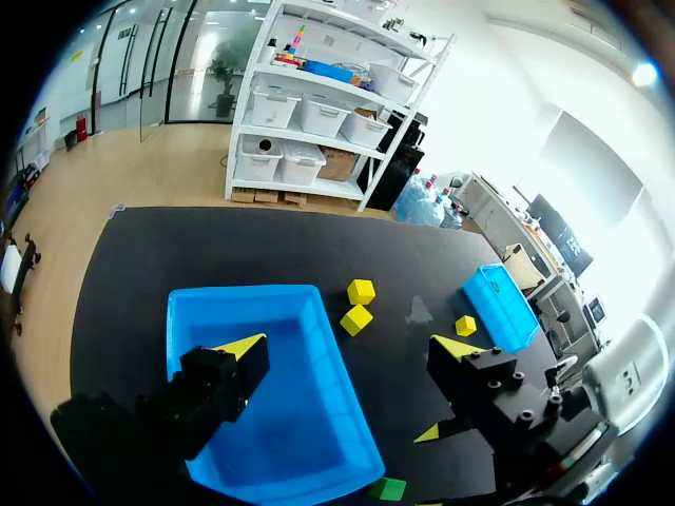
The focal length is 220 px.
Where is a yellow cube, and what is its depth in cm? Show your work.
Location: (357, 316)
Edge pixels: (345, 329), (366, 309)
Size in pixels = √((366 - 345)² + (329 - 309)²) = 29 px
Physical size ≈ 4.2 cm
Depth = focal length · physical size / size in pixels = 220 · 4.2 / 29 = 31.9 cm
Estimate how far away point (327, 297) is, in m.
0.335
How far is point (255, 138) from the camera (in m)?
1.191
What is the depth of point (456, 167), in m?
2.570
